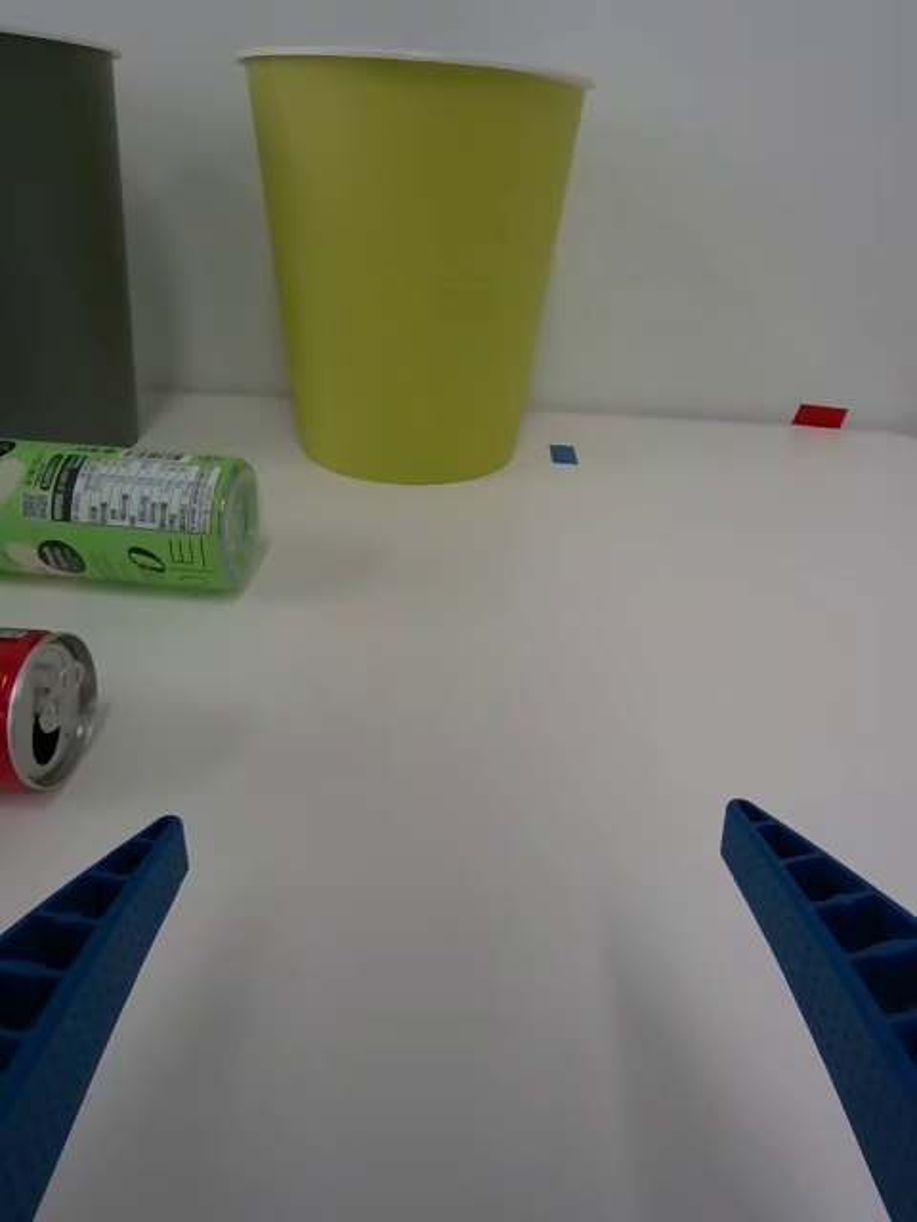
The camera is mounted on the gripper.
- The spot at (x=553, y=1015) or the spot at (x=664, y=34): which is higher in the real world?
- the spot at (x=664, y=34)
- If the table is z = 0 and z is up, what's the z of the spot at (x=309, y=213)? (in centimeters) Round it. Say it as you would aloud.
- sixteen centimetres
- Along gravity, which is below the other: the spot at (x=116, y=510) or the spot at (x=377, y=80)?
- the spot at (x=116, y=510)
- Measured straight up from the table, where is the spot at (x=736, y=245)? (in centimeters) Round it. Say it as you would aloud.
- fourteen centimetres
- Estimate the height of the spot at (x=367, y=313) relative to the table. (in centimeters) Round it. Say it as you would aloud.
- eleven centimetres
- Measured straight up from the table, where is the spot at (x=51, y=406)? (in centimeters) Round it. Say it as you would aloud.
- four centimetres
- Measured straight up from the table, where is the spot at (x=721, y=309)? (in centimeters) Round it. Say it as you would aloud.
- nine centimetres
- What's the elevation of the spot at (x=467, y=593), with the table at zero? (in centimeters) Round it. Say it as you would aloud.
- zero centimetres
